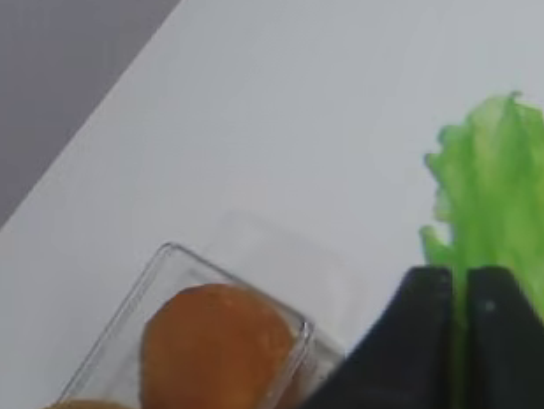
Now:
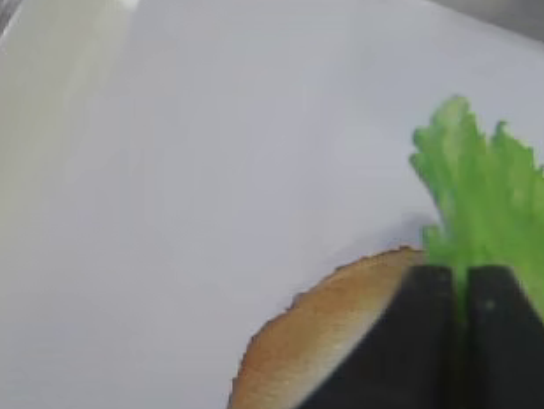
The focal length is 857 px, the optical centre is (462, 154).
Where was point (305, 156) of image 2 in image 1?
out of view
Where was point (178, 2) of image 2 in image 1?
hidden
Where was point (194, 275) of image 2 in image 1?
out of view
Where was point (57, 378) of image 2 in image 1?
out of view
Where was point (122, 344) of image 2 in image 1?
out of view
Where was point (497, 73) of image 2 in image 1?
out of view
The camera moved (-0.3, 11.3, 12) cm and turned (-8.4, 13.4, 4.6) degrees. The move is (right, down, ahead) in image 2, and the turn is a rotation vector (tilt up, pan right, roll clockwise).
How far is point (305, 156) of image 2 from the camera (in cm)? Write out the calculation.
Same point in image 1: out of view, so can't triangulate
Estimated depth ≈ 26.6 cm
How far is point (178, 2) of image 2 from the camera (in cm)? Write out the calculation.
Same point in image 1: hidden, so can't triangulate
Estimated depth ≈ 30.2 cm
